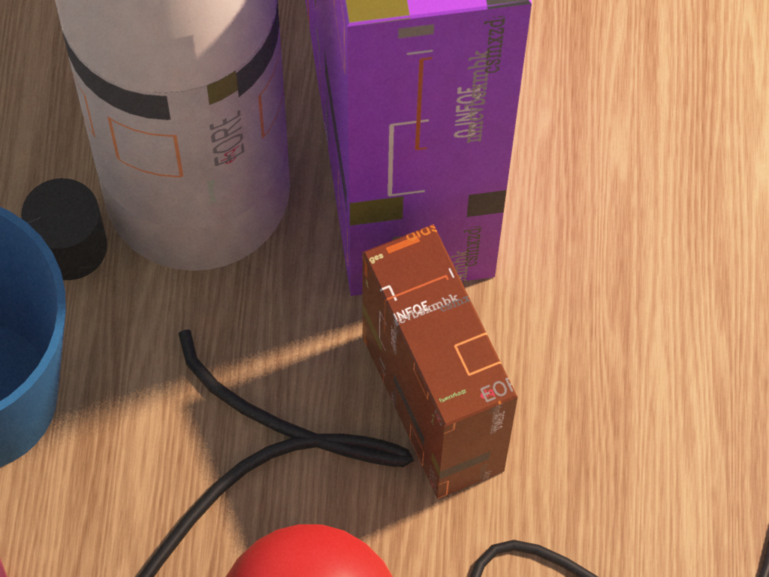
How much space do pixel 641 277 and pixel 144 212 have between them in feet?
0.659

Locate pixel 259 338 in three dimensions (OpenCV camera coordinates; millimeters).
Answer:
(-49, 20, 889)

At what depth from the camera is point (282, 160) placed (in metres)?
0.872

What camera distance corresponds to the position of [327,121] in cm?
89.4

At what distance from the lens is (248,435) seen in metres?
0.873

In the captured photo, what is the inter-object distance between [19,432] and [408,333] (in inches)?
5.96

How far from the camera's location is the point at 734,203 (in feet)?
2.999

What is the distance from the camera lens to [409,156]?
78.9cm

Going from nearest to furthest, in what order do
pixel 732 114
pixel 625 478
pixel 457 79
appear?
pixel 457 79, pixel 625 478, pixel 732 114

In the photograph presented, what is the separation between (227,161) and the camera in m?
0.821

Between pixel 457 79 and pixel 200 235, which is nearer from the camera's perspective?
pixel 457 79

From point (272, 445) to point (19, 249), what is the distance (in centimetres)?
12.4

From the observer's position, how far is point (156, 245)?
0.883m

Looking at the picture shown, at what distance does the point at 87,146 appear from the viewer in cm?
92.2

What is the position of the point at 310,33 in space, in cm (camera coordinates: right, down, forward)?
(-3.1, -10.7, 94.1)

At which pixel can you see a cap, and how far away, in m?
[67,225], 0.873 m

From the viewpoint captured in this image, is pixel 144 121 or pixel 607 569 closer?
pixel 144 121

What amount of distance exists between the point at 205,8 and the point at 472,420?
177 mm
